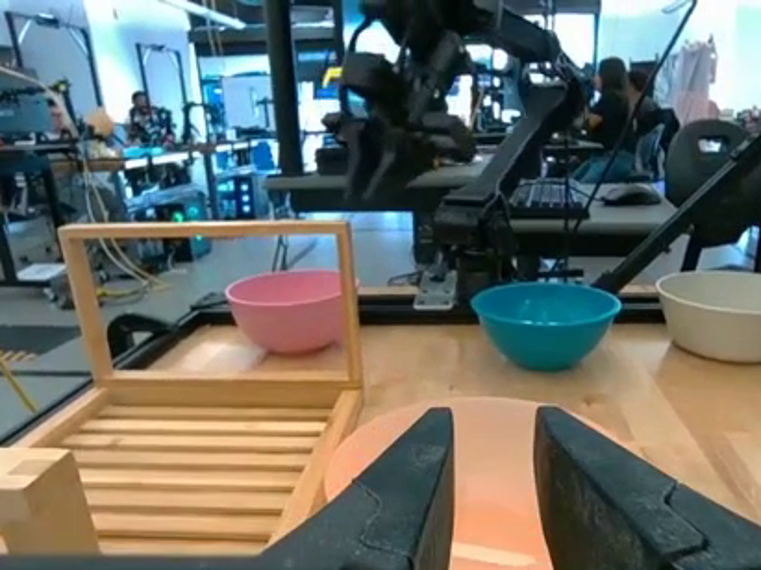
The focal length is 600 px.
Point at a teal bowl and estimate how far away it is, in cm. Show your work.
Position in the image: (556, 339)
Endpoints: (482, 327), (608, 327)
Apparent span = 608 - 482 = 126 px
Actual span ≈ 12.5 cm
Distance = focal length × actual span / apparent span = 600 × 12.5 / 126 = 59.5 cm
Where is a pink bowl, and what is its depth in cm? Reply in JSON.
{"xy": [273, 321], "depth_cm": 62.4}
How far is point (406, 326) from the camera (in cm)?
75.0
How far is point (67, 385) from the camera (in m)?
2.52
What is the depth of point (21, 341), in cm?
299.5
